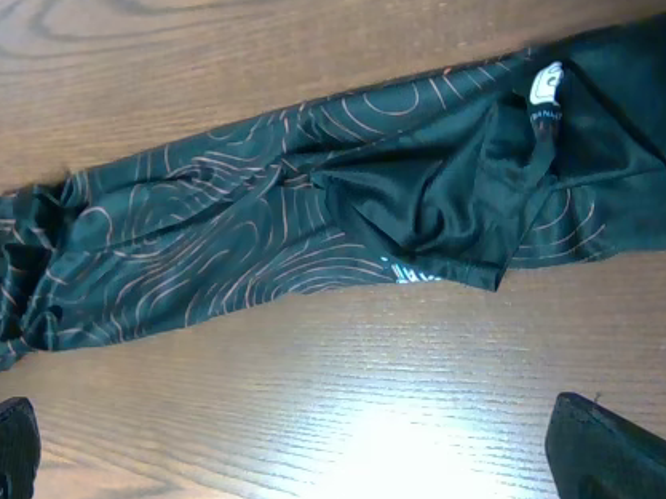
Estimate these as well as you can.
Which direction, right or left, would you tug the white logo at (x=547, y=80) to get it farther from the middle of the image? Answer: Right.
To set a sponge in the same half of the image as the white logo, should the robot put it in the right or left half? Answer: Right.
